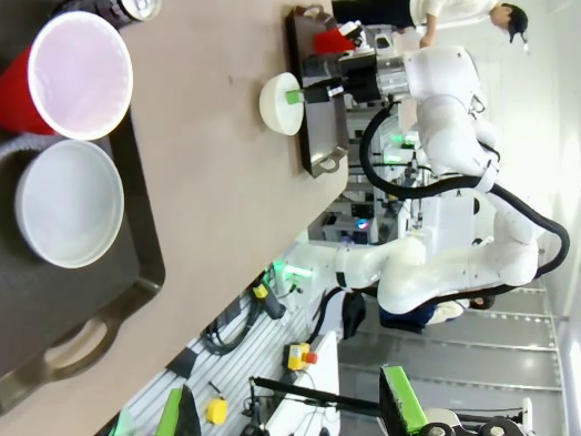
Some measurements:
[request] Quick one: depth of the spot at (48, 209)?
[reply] 336 millimeters
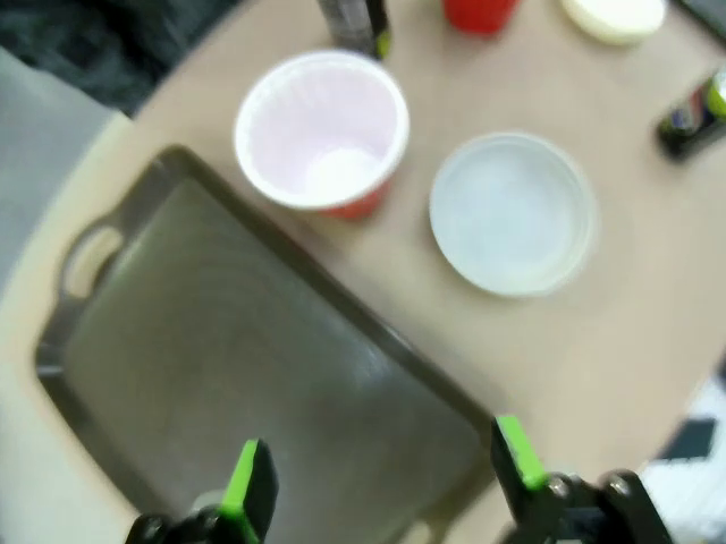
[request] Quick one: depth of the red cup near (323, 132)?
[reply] 309 millimeters
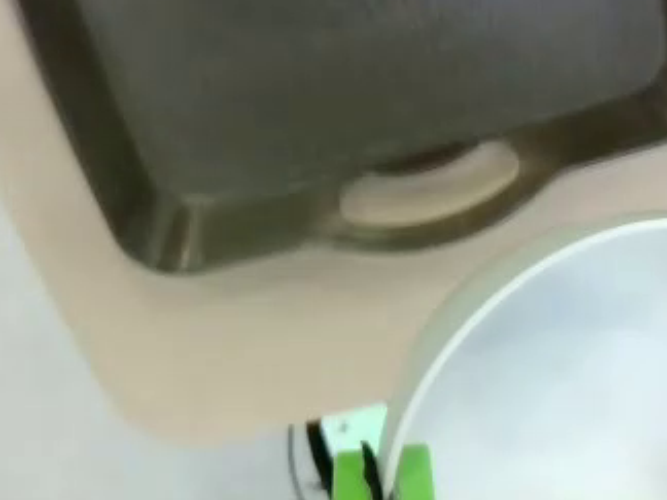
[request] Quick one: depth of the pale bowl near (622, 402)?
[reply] 179 millimeters
